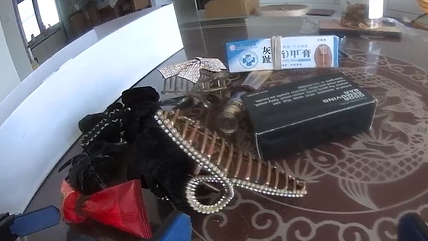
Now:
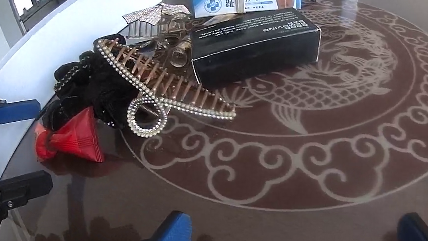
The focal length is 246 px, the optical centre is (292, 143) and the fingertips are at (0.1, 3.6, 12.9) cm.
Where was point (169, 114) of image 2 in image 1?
[235, 191]
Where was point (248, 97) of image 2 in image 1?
[313, 171]
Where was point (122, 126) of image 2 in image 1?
[177, 201]
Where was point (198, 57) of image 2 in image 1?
[262, 130]
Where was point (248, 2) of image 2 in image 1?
[286, 59]
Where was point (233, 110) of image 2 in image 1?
[304, 187]
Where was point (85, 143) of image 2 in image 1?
[130, 218]
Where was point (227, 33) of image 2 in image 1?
[285, 102]
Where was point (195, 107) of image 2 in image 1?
[270, 187]
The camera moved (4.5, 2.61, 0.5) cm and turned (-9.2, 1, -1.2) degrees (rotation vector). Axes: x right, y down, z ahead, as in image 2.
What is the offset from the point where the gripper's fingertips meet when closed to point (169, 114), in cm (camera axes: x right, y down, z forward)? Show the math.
Match in image 1: (235, 191)
Lens distortion: too large to triangulate
Depth by eye ≈ 17.5 cm
Right of the camera ≈ -9.6 cm
Down from the camera ≈ -2.3 cm
Offset = (right, down, depth) − fingertips = (-9.6, -2.3, 17.5) − (0.1, 3.6, 12.9) = (-9.7, -5.9, 4.6) cm
If I closed now, would that point be between the fingertips? no
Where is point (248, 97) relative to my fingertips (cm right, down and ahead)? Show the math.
Match in image 1: (313, 171)
Lens distortion: small
Corrected for the turn = (313, 171) rotated by (9.2, -1, 1.2) degrees = (308, 132)
Disparity in x = 308 − 248 = 60 px
Pixels from centre = 308 − 292 = 16 px
Depth = (focal length × move right − pixels from centre × move ahead) / disparity = (246 × 4.5 − 16 × 0.5) / 60 = (1107 − 8) / 60 = 1099 / 60 = 18.3 cm
Right of the camera = (x − centre x) × depth / focal length = (248 − 292) × 18.3 / 246 = -3.3 cm
Down from the camera = (y − centre y) × depth / focal length = (97 − 143) × 18.3 / 246 = -3.4 cm
Offset = (right, down, depth) − fingertips = (-3.3, -3.4, 18.3) − (0.1, 3.6, 12.9) = (-3.4, -7.0, 5.4) cm
If I closed now, would that point be between the fingertips? no
